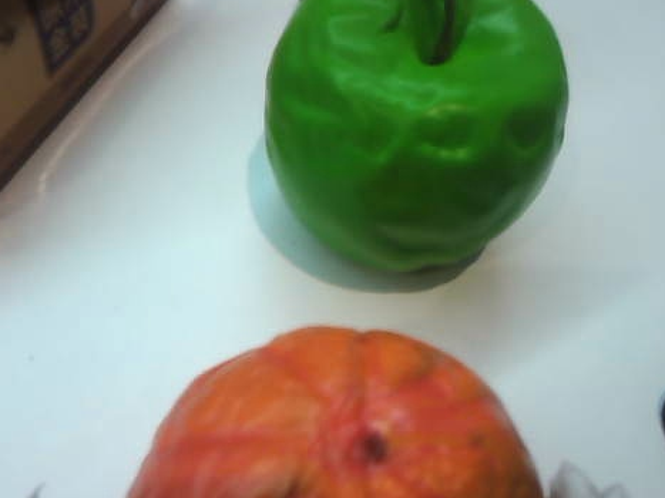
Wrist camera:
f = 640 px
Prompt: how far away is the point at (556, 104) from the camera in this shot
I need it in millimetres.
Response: 151

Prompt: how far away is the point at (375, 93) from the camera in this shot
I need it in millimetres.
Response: 142

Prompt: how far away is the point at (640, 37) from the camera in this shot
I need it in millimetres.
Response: 284

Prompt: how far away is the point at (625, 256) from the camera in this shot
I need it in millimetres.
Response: 208

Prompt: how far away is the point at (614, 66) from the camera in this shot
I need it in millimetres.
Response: 270

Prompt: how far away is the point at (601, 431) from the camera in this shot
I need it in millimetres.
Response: 170

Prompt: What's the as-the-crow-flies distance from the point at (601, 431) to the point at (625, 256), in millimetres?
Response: 65

